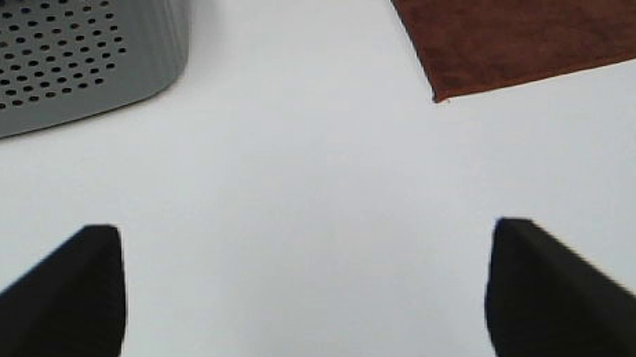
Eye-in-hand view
**The grey perforated basket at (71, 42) is how far from the camera? Roughly is fine. Reply in plain English.**
Roughly 41 centimeters.

**Quick one: lateral offset from the jaws to the grey perforated basket? Roughly is fine. Reply in plain English.**
Maybe 13 centimeters left.

